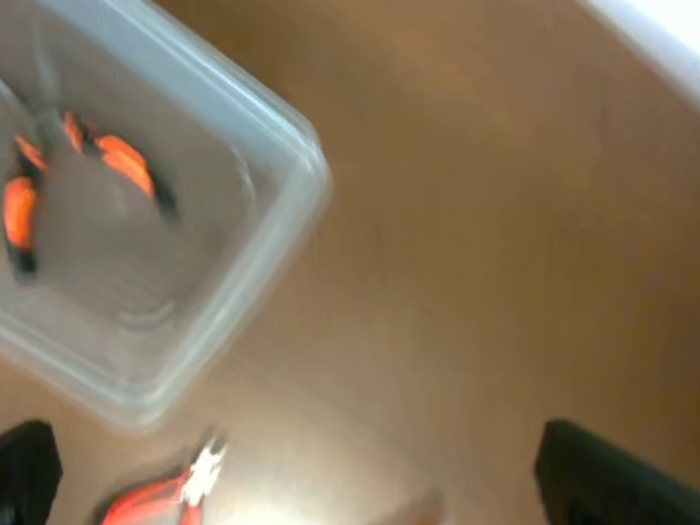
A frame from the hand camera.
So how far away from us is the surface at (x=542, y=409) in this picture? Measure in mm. 447
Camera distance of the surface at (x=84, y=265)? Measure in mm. 336
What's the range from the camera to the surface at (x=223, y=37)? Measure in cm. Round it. 36
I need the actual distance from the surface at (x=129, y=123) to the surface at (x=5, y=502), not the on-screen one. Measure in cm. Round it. 32
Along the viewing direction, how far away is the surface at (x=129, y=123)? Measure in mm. 341
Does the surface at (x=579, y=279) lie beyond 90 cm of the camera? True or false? false
